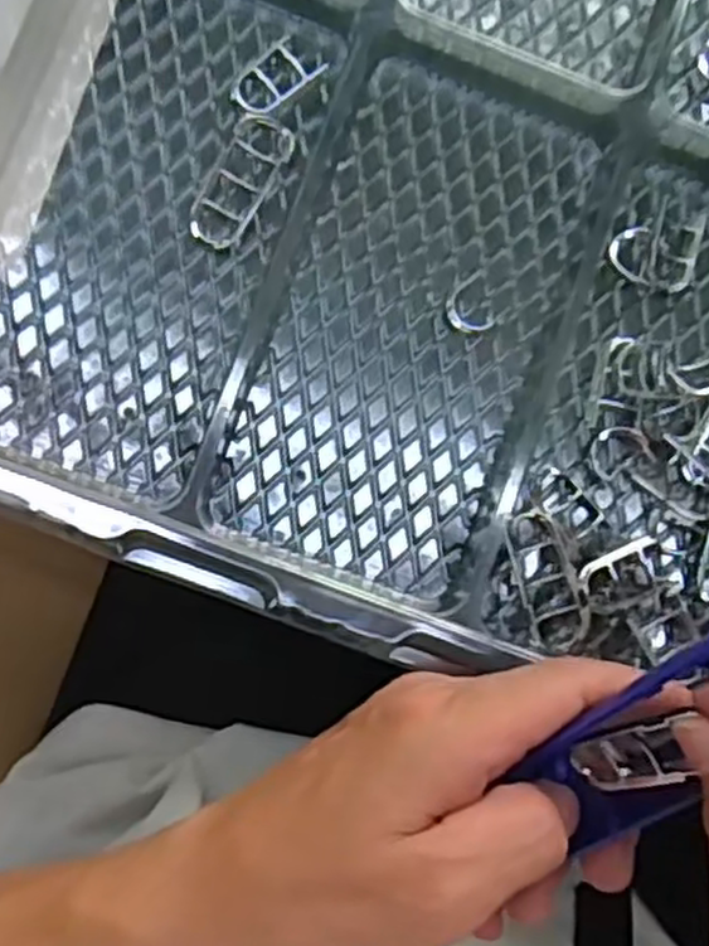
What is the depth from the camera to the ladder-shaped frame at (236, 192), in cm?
34.0
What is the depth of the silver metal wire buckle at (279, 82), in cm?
34.4
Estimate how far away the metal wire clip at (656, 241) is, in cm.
35.4
